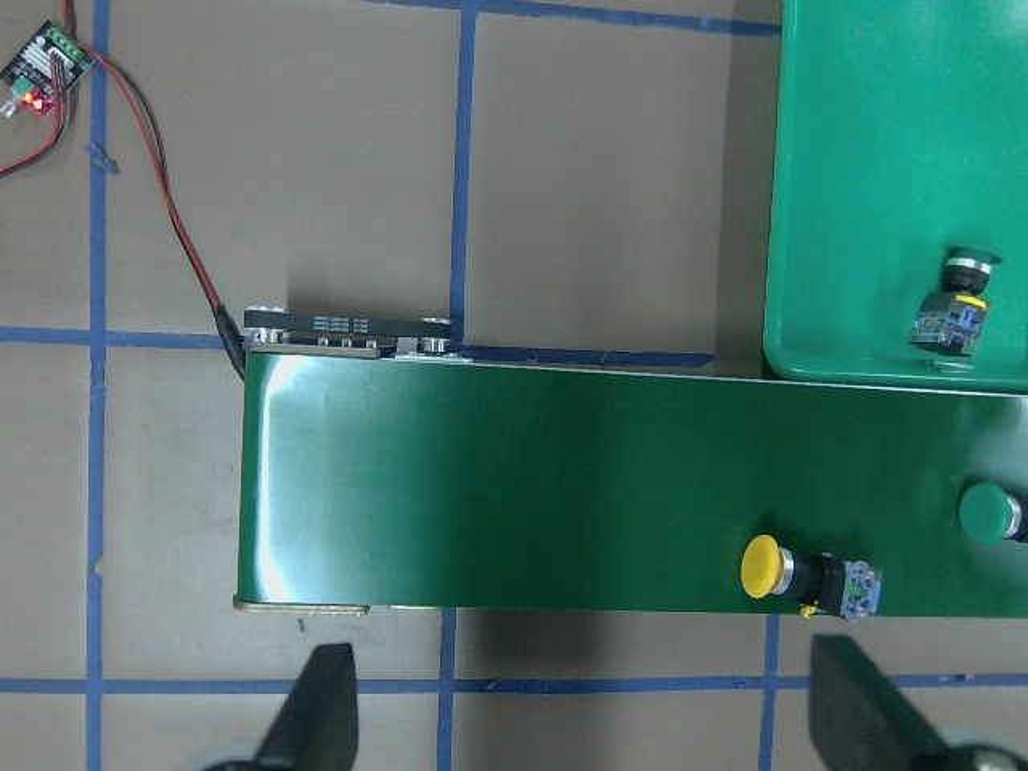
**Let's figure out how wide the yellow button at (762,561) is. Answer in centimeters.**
around 3 cm

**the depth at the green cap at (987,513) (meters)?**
around 0.47 m

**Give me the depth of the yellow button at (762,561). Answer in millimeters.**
around 456 mm

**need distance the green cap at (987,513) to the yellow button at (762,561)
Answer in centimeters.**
around 15 cm

